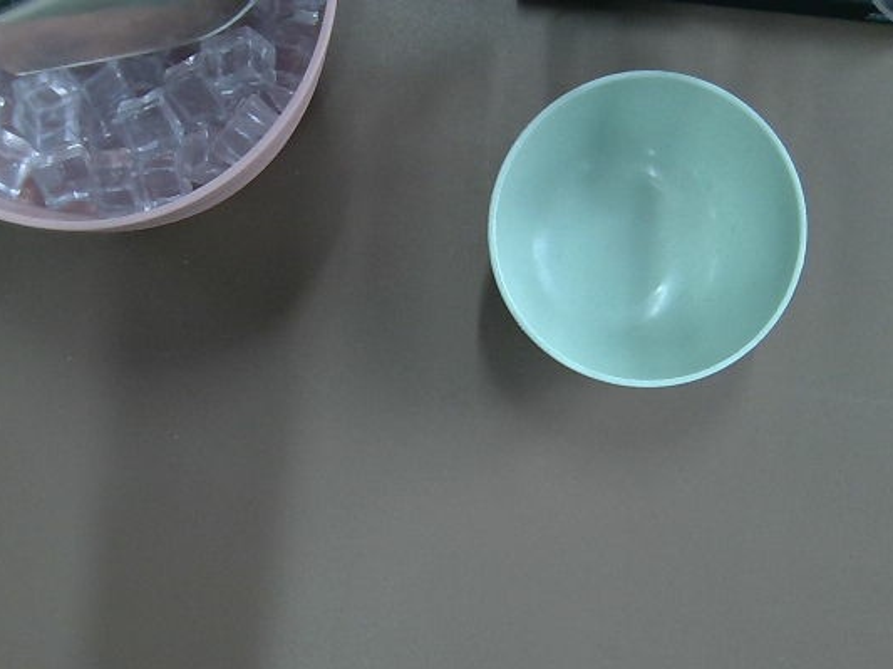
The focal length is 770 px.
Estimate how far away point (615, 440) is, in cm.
39.0
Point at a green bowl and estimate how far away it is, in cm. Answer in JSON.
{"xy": [649, 210], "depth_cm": 38.3}
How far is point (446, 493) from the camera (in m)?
0.390
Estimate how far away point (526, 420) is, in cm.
39.0
